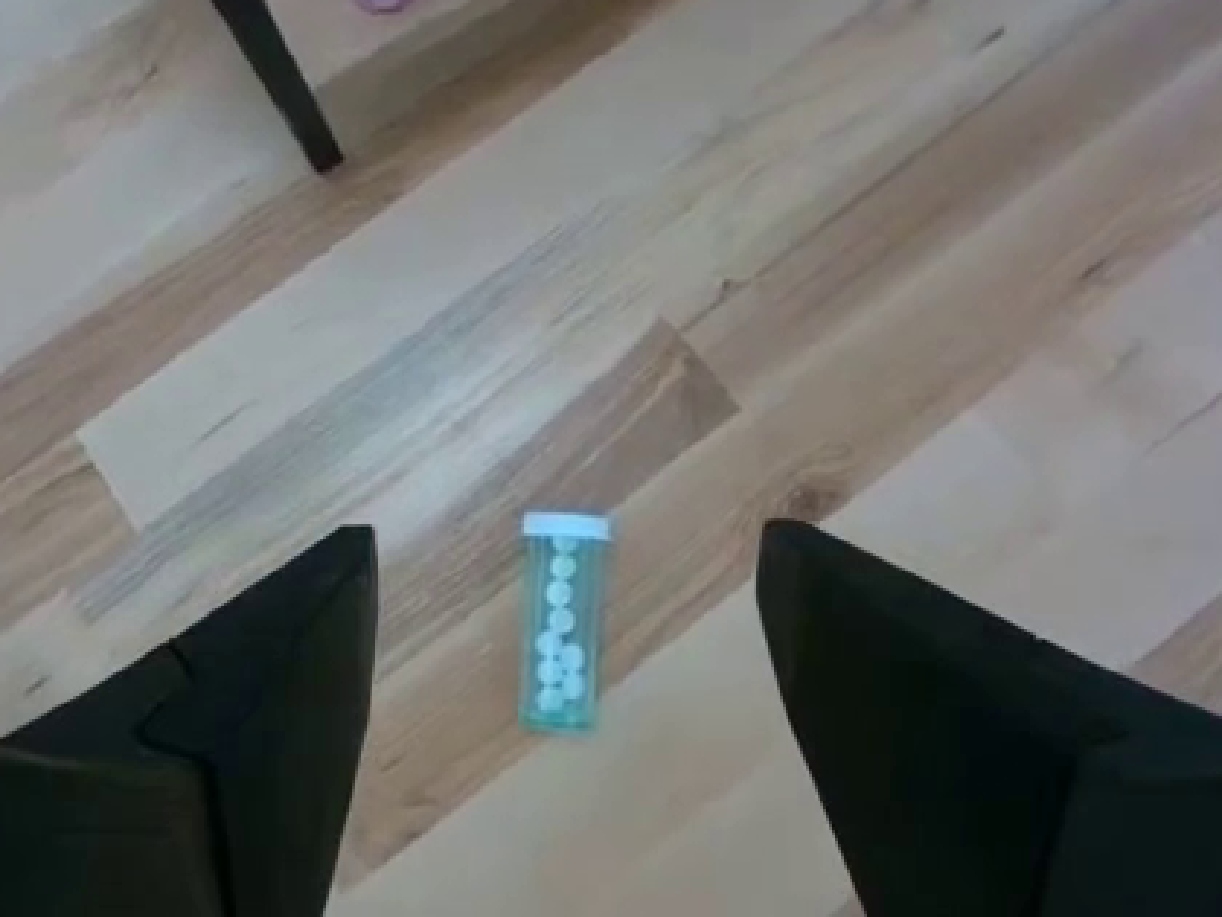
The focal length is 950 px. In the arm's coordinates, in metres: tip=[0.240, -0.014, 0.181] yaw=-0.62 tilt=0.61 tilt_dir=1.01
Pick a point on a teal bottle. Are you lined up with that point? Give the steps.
Teal bottle: at (557, 618)
Where the gripper would land if lowered vertically: (542, 618)
Error right in the image ≈ 0.005 m
Error up in the image ≈ 0.000 m
Image right, in the arm's axes = (cos(yaw), sin(yaw)) = (cos(-0.62), sin(-0.62)) = (0.814, -0.581)
Image up, in the arm's axes = (-sin(yaw), cos(yaw)) = (0.581, 0.814)
Move = error right × image right + error up × image up = 0.005 × (0.814, -0.581) + 0.000 × (0.581, 0.814) = (0.004, -0.003) m
New position = tip + move = (0.240, -0.014) + (0.004, -0.003) = (0.244, -0.017) m
Distance to move = √(0.004² + (-0.003)²) = 0.005 m
Lined up (within 0.02 m)? 0.005 < 0.02, so yes
